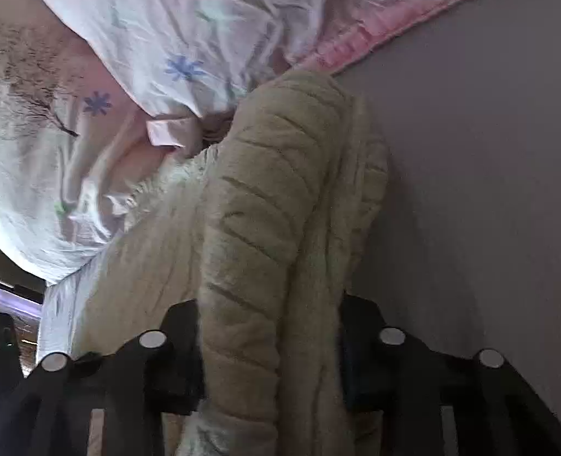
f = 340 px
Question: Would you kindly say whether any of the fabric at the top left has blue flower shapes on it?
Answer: Yes, the fabric there has small blue flower shapes.

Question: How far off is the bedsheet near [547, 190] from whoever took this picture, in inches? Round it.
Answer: 4 inches

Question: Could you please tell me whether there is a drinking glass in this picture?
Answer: No, there is no drinking glass in view.

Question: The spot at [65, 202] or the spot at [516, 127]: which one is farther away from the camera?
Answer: the spot at [65, 202]

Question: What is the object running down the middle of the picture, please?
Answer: A bunched-up beige cloth.

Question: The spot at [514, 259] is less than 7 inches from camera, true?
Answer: yes

